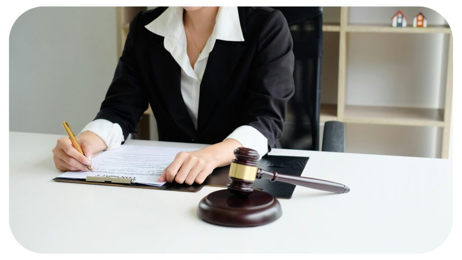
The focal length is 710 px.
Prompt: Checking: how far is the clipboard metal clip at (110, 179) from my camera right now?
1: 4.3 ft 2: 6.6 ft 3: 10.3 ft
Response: 1

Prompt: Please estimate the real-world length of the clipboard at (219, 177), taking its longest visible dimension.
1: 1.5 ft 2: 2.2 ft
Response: 1

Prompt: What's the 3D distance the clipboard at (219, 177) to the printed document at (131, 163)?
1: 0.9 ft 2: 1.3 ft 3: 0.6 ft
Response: 3

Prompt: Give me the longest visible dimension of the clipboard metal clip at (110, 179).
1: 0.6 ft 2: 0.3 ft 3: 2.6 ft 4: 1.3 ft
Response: 2

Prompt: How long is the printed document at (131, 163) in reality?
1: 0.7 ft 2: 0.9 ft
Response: 2

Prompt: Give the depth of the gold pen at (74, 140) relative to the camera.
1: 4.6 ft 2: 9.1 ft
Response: 1

